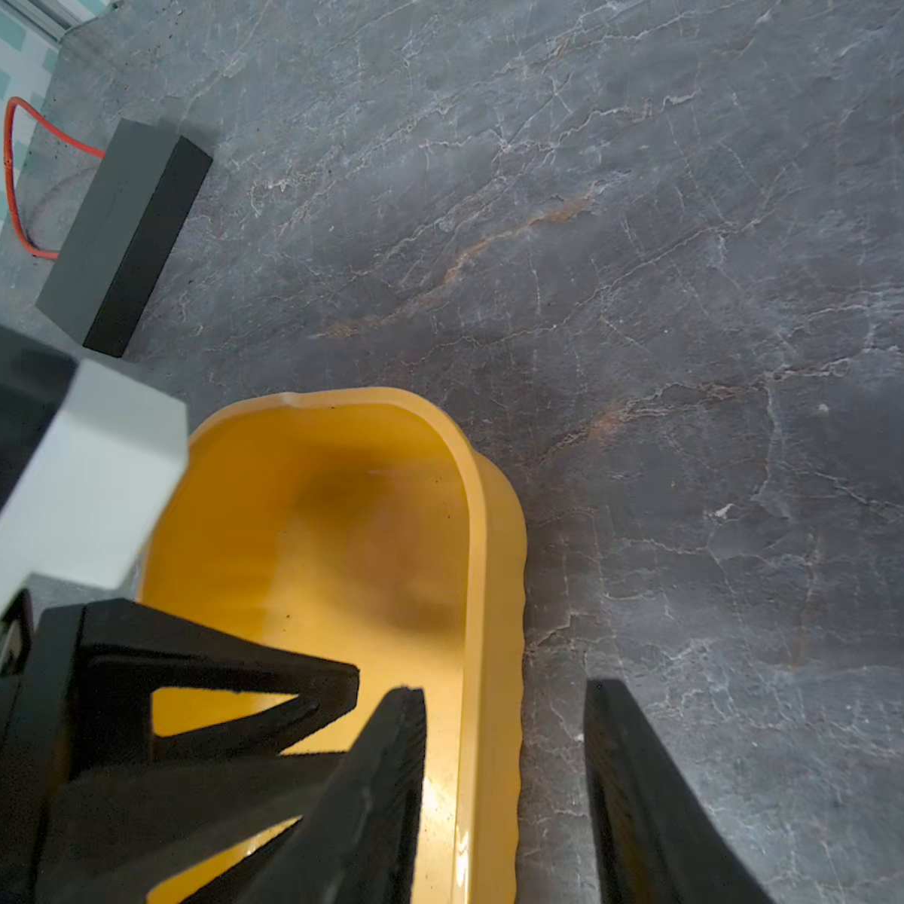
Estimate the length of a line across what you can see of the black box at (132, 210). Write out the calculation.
Real span ≈ 16.1 cm
Edges: (74, 338), (171, 128)
Apparent span = sqrt((171 - 74)^2 + (338 - 128)^2) = 231 px
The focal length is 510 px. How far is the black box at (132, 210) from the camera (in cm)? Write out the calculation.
Depth = focal length * real span / apparent span = 510 * 16.1 / 231 = 35.5 cm
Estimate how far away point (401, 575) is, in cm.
23.8
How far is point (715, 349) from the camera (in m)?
0.202
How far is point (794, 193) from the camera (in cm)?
20.2
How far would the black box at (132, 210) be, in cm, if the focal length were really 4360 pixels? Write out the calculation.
Depth = focal length * real span / apparent span = 4360 * 16.1 / 231 = 303.9 cm
